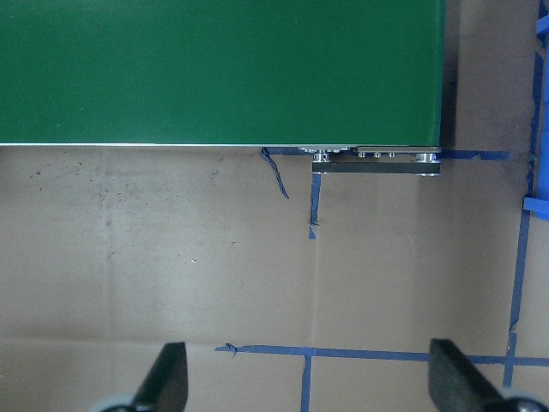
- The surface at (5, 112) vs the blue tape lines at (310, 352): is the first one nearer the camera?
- yep
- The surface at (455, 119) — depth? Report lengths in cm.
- The depth is 44.3 cm.
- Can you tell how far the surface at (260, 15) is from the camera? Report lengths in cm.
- Somewhere near 37.6 cm.
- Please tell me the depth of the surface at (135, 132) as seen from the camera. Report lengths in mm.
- Somewhere near 392 mm.
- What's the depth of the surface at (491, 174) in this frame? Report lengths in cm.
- About 44.8 cm from the camera.
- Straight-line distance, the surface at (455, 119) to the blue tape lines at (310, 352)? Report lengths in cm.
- It's about 31.7 cm.
